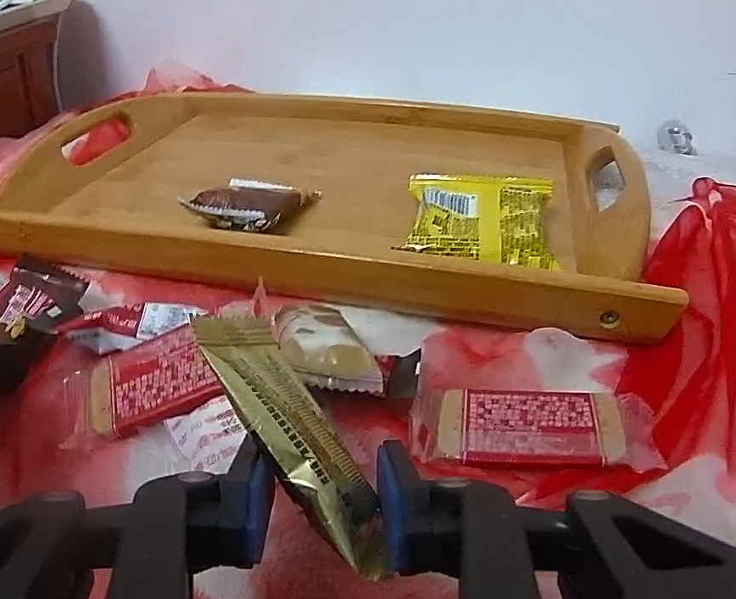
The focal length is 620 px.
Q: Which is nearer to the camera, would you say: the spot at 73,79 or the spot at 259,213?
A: spot at 259,213
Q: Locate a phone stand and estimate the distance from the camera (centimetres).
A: no phone stand in view
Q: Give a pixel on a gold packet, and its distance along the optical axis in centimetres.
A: 300,428, 13 cm
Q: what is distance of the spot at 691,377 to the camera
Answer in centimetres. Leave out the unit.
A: 23
